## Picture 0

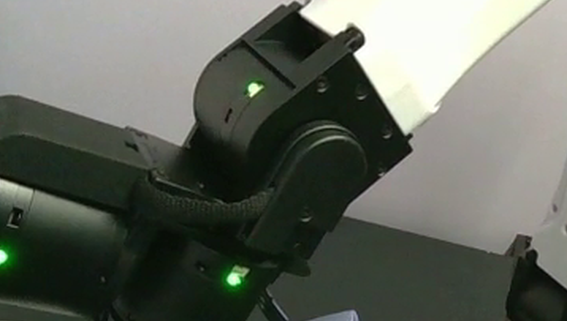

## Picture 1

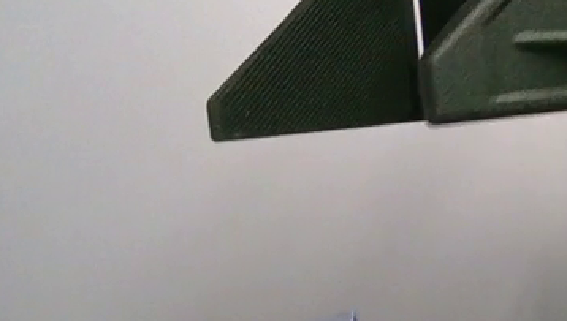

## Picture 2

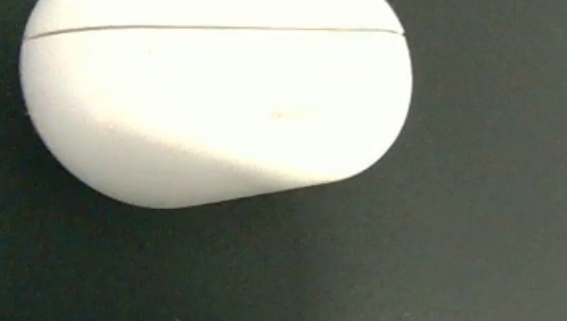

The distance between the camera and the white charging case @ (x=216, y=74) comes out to 11.1 centimeters.
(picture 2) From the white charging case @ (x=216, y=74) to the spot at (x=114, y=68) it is 1.5 centimeters.
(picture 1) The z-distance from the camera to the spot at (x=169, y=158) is 78.2 centimeters.
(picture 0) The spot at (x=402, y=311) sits 63.2 centimeters from the camera.
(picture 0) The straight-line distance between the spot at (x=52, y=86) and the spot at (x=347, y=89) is 75.2 centimeters.
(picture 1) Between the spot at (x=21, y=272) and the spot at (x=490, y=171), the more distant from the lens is the spot at (x=21, y=272).
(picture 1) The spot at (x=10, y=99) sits 82.5 centimeters from the camera.
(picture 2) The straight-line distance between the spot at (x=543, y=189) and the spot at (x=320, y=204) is 7.9 centimeters.
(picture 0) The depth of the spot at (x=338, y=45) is 26.5 centimeters.
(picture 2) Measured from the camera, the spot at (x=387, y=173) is 15.5 centimeters away.
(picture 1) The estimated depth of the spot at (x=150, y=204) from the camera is 79.5 centimeters.
